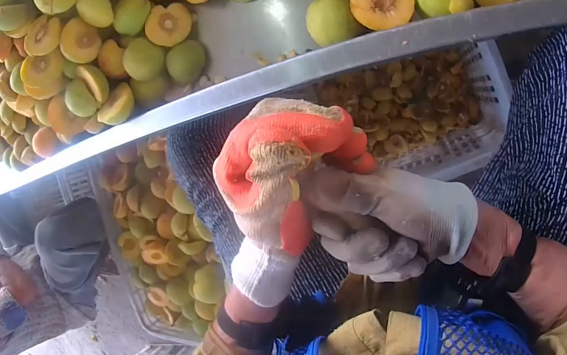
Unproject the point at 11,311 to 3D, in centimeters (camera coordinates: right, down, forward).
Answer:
(-65.5, 33.4, 58.6)

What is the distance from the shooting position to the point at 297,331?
0.336 m

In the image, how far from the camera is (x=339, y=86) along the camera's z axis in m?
0.671

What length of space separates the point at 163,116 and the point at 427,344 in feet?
1.123

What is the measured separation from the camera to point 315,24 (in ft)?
0.997

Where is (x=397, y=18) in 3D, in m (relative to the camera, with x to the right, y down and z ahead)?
(0.104, -0.143, 0.276)

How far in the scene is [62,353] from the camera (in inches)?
66.37

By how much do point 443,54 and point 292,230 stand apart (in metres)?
0.514

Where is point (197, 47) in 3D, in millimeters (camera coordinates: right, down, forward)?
(-102, -152, 377)

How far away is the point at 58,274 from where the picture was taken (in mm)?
647

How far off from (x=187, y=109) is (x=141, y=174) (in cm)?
39.1

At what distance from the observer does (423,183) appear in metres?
0.232

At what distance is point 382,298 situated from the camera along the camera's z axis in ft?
1.116

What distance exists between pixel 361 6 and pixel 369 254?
0.705 ft

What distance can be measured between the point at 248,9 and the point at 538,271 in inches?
19.18

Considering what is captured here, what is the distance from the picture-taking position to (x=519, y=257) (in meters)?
0.229

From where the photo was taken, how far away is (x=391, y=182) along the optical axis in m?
0.229
